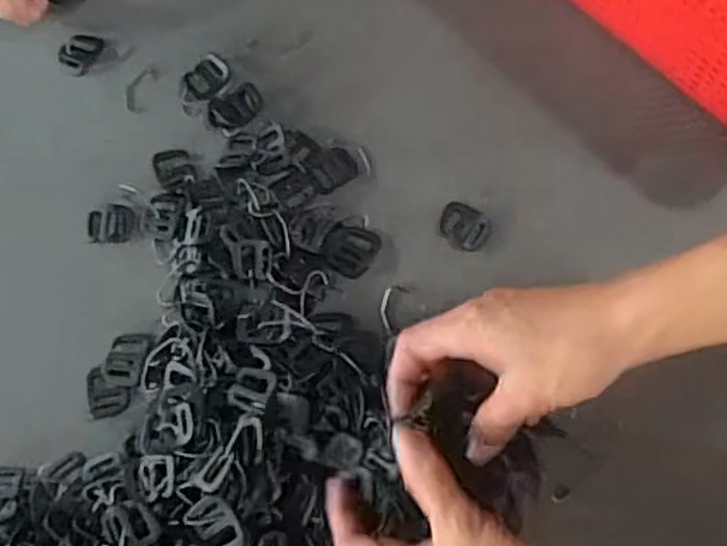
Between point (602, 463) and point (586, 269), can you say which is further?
point (586, 269)

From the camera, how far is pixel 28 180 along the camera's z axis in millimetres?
532

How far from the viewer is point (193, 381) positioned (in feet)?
1.490

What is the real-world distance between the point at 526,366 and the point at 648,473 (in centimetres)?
14.2

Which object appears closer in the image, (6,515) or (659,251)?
(6,515)

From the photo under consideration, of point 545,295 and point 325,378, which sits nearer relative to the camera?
point 545,295

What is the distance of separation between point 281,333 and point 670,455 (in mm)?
234

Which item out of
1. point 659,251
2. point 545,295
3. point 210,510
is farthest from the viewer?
point 659,251

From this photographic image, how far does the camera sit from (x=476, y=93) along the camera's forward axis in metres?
0.532

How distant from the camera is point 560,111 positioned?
1.734 feet

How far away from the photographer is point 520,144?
20.51 inches

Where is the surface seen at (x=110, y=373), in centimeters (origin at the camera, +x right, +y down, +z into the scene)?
(-15.2, 6.1, 47.3)

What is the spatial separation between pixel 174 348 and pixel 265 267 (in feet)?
0.242

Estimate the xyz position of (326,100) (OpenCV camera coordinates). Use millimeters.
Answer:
(-25, -119, 539)

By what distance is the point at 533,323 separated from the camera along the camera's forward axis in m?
0.352

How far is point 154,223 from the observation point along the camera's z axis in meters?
0.507

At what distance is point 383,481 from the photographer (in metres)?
0.412

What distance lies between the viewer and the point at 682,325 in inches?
12.71

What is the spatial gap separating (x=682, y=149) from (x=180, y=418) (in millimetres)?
361

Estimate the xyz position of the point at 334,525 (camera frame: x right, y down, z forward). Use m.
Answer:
(-0.015, 0.128, 0.398)

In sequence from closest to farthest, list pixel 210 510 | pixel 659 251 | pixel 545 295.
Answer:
pixel 545 295, pixel 210 510, pixel 659 251

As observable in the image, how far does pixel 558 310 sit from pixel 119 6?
0.401 metres

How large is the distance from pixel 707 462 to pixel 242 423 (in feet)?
0.862
